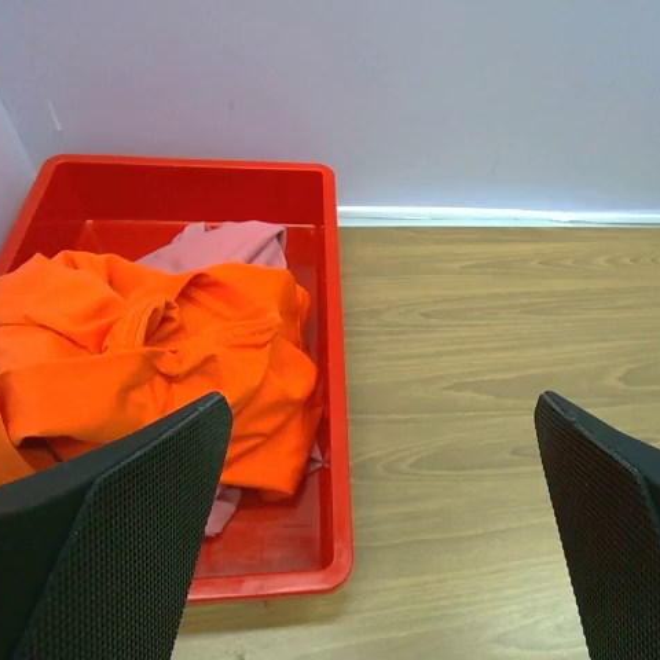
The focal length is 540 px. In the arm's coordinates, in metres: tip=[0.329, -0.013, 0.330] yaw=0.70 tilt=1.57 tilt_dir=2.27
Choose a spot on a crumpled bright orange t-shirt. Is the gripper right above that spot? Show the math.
Crumpled bright orange t-shirt: pixel (138, 344)
Where the gripper would land: (340, 634)
Gap right in the image: about -0.129 m
Gap up in the image: about 0.110 m
Image right, in the arm's axes = (cos(yaw), sin(yaw)) = (cos(0.70), sin(0.70)) = (0.765, 0.644)
Image up, in the arm's axes = (-sin(yaw), cos(yaw)) = (-0.644, 0.765)
Move = gap right * image right + gap up * image up = -0.129 * (0.765, 0.644) + 0.110 * (-0.644, 0.765) = (-0.170, 0.001) m
Target = tip + move = (0.329, -0.013) + (-0.170, 0.001) = (0.159, -0.012) m
Length of the move = sqrt((-0.170)^2 + 0.001^2) = 0.170 m
Lined up (within 0.02 m)? 0.170 >= 0.02, so no
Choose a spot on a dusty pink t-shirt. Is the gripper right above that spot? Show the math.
Dusty pink t-shirt: pixel (227, 245)
Where the gripper would land: (340, 634)
Gap right in the image: about -0.119 m
Gap up in the image: about 0.272 m
Image right, in the arm's axes = (cos(yaw), sin(yaw)) = (cos(0.70), sin(0.70)) = (0.765, 0.644)
Image up, in the arm's axes = (-sin(yaw), cos(yaw)) = (-0.644, 0.765)
Move = gap right * image right + gap up * image up = -0.119 * (0.765, 0.644) + 0.272 * (-0.644, 0.765) = (-0.266, 0.131) m
Target = tip + move = (0.329, -0.013) + (-0.266, 0.131) = (0.063, 0.118) m
Length of the move = sqrt((-0.266)^2 + 0.131^2) = 0.297 m
Lined up (within 0.02 m)? 0.297 >= 0.02, so no
